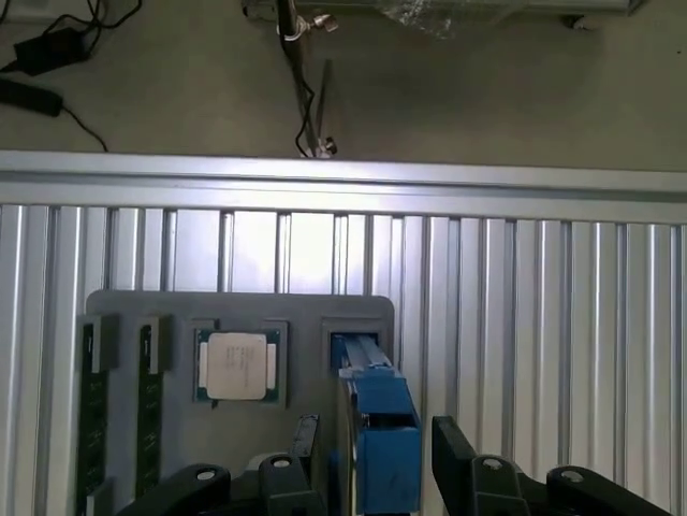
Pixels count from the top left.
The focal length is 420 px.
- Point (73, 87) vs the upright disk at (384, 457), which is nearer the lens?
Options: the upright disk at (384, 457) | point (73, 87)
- the upright disk at (384, 457)
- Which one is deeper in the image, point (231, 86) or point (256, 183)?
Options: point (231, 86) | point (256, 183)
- point (231, 86)
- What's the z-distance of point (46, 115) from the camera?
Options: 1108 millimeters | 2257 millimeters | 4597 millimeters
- 1108 millimeters
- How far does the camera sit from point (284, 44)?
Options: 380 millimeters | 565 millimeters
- 380 millimeters
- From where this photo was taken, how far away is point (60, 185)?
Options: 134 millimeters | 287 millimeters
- 287 millimeters
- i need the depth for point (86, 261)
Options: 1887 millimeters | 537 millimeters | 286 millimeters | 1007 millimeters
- 286 millimeters
